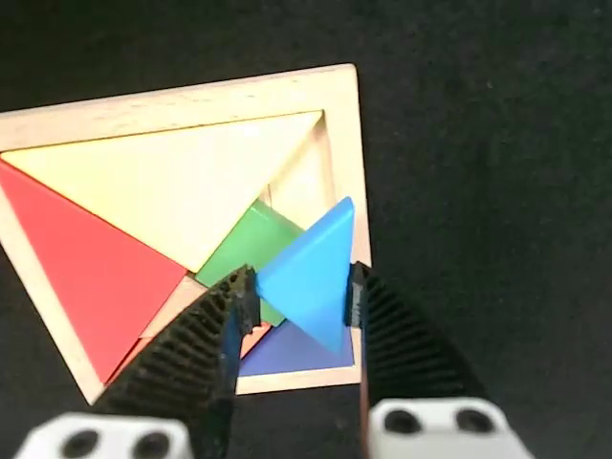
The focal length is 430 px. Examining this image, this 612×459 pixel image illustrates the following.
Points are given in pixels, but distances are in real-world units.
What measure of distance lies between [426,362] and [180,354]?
0.173 feet

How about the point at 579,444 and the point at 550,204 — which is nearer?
the point at 550,204

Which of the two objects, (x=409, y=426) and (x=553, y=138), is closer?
(x=409, y=426)

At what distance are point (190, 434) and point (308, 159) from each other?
3.62 inches

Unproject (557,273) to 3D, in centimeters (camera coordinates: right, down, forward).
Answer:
(10.0, 1.9, 16.9)

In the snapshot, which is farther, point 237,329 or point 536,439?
point 536,439

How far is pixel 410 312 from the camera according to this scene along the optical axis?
10.8 centimetres

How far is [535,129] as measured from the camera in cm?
14.3

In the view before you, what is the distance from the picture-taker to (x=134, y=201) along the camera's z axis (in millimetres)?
146

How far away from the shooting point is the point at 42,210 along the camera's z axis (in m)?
0.141

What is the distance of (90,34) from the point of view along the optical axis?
0.415 ft

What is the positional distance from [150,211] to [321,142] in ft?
0.205

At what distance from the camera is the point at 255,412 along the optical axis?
19.8 centimetres

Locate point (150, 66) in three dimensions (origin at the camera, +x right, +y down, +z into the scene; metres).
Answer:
(-0.045, -0.047, 0.131)

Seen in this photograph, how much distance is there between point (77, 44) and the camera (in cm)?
12.8

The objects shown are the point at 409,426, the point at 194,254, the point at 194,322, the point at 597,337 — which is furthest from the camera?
the point at 597,337

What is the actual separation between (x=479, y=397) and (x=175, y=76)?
117 mm

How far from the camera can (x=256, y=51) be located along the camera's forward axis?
0.130 metres

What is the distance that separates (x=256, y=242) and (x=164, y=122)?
0.048m

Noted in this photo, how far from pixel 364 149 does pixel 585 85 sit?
72mm

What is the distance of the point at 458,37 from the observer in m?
0.130

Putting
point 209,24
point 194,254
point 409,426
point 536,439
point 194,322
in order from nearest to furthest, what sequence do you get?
point 409,426 → point 194,322 → point 209,24 → point 194,254 → point 536,439

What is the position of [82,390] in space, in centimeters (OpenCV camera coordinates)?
(-8.9, 6.8, 17.8)
